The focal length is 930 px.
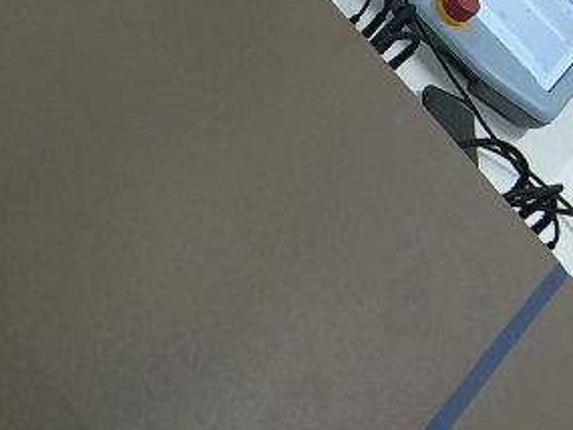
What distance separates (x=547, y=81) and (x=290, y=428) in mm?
508

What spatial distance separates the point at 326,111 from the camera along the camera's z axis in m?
0.549

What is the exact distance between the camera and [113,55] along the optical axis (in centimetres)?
48.0

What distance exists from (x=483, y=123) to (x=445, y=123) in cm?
3.1

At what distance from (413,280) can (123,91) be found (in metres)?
0.189

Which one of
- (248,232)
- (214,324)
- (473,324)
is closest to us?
(214,324)

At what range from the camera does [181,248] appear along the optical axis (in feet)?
1.466

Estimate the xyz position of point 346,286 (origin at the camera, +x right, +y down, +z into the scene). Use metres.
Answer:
(0.031, 0.037, 0.495)

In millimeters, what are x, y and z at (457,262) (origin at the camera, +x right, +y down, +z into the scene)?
(97, 27, 550)

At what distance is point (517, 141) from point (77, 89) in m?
0.478

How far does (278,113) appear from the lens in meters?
0.526

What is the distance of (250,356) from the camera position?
440mm

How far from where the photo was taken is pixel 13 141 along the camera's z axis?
1.380 feet

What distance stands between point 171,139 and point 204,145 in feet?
0.062

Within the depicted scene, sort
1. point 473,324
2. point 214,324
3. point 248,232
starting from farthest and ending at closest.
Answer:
point 473,324 → point 248,232 → point 214,324

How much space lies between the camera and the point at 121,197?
17.35 inches

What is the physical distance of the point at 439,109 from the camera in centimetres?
76.7

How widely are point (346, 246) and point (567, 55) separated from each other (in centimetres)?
45.8

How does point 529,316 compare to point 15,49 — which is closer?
point 15,49

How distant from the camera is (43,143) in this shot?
429 mm

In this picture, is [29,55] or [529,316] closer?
[29,55]

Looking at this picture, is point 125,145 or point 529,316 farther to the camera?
point 529,316

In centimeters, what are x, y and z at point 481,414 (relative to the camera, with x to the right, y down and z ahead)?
(10.1, 10.5, 50.6)
